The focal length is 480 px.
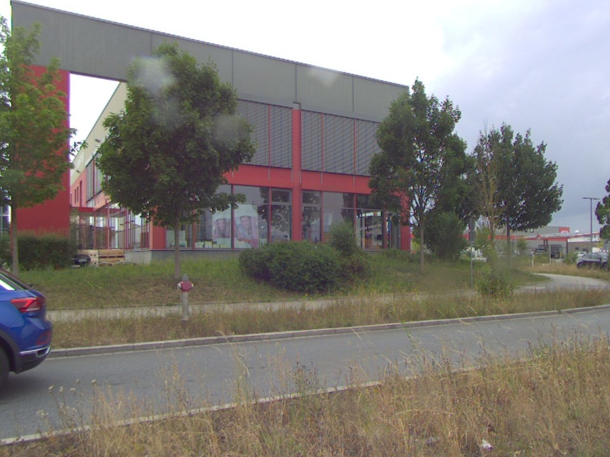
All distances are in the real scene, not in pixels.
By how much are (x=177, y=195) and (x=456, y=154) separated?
43.5 feet

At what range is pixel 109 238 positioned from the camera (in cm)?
3285

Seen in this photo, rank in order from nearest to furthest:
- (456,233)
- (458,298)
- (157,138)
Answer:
(458,298)
(157,138)
(456,233)

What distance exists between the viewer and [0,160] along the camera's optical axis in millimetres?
13975

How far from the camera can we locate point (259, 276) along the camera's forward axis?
18996 millimetres

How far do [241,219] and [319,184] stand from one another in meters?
5.24

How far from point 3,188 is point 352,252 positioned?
43.4ft

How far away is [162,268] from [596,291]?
15.6 metres

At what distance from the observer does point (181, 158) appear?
16.9 metres

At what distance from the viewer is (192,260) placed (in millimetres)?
20656

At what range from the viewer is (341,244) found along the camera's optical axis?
21.5 meters

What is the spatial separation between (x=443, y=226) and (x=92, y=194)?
93.3 ft

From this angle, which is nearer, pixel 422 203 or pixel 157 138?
pixel 157 138

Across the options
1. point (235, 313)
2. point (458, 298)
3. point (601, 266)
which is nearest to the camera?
point (235, 313)

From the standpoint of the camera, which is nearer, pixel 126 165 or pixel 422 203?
pixel 126 165

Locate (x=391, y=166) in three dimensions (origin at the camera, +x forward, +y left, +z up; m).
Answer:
(26.11, -4.52, 3.14)

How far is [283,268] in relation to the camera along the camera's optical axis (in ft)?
58.9

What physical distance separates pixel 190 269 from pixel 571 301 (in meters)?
13.5

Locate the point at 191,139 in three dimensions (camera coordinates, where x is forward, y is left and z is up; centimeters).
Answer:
(1476, 349, 262)

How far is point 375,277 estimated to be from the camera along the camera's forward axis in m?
21.3

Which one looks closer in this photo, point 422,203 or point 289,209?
point 422,203

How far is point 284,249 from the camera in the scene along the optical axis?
58.9ft

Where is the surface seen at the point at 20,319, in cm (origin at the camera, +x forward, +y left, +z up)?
(497, 304, -93)
